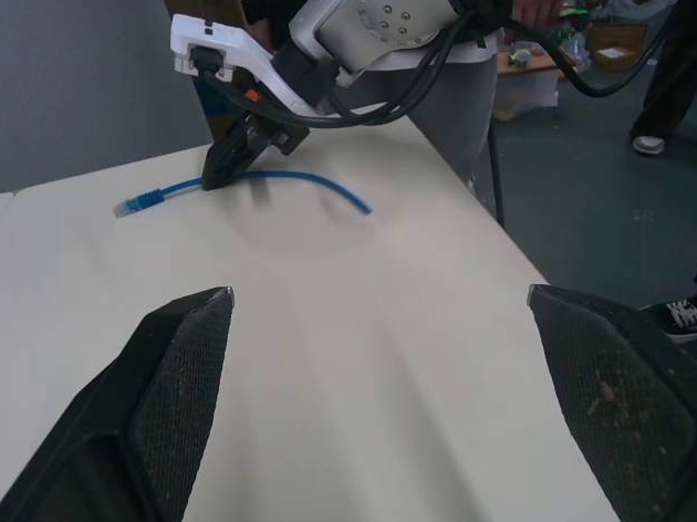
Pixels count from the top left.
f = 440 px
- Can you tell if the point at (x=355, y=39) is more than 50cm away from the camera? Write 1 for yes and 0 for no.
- 0
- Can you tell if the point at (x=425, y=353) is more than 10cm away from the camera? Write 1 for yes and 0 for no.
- 1
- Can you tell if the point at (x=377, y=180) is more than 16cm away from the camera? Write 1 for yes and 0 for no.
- 1
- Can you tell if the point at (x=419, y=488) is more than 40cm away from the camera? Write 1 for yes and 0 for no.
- 0
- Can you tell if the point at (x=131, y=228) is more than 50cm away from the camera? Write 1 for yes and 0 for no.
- 0
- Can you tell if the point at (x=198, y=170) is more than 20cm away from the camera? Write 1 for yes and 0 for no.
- 1
